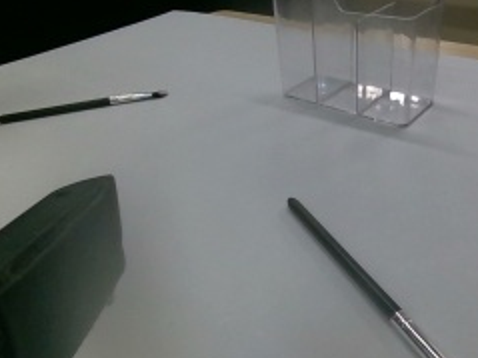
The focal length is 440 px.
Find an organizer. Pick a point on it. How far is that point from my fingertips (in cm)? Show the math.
Where the fingertips would meet: at (325, 186), depth ~ 11.2 cm
Organizer: at (359, 21), depth ~ 31.5 cm
Ahead = object depth - fingertip depth = 31.5 - 11.2 = 20.3 cm
Right of the fingertips ~ 4.0 cm
Down from the fingertips ~ -10.8 cm
Straight-line distance = sqrt(ahead**2 + right**2 + down**2) = sqrt(20.3**2 + 4.0**2 + (-10.8)**2) = 23.3 cm
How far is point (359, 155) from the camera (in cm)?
30.9
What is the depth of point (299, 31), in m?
0.356
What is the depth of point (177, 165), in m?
0.319
